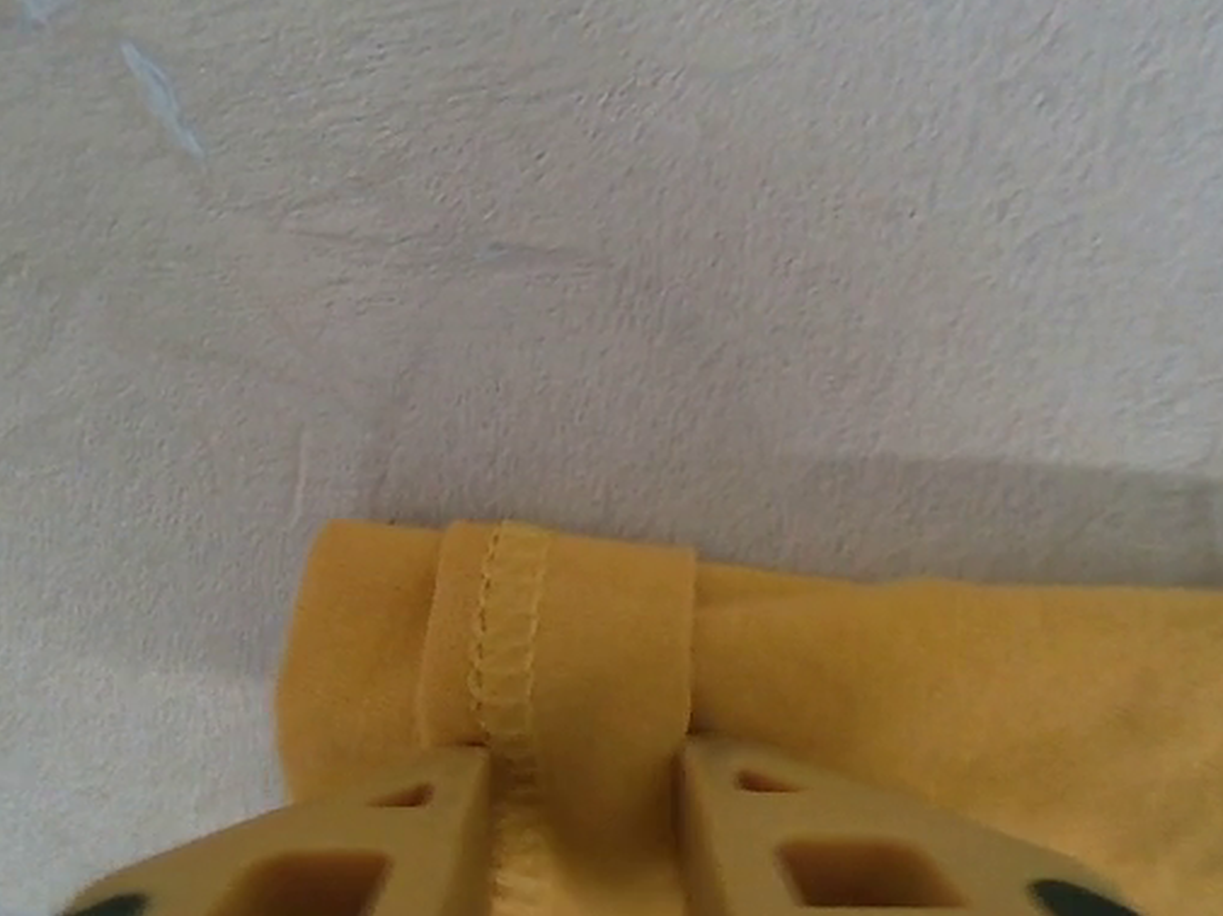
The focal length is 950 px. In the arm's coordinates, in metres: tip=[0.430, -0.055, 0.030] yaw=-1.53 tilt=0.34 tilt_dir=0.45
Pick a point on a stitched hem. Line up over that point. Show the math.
Stitched hem: pixel (514, 636)
Spot straight below the gripper: (577, 779)
Gap right in the image ≈ -0.006 m
Gap up in the image ≈ 0.015 m
Image right, in the arm's axes = (cos(yaw), sin(yaw)) = (cos(-1.53), sin(-1.53)) = (0.041, -0.999)
Image up, in the arm's axes = (-sin(yaw), cos(yaw)) = (0.999, 0.041)
Move = gap right * image right + gap up * image up = -0.006 * (0.041, -0.999) + 0.015 * (0.999, 0.041) = (0.015, 0.007) m
Target = tip + move = (0.430, -0.055) + (0.015, 0.007) = (0.445, -0.048) m
Distance to move = sqrt(0.015^2 + 0.007^2) = 0.017 m
Lined up before moving (within 0.02 m)? 0.017 < 0.02, so yes
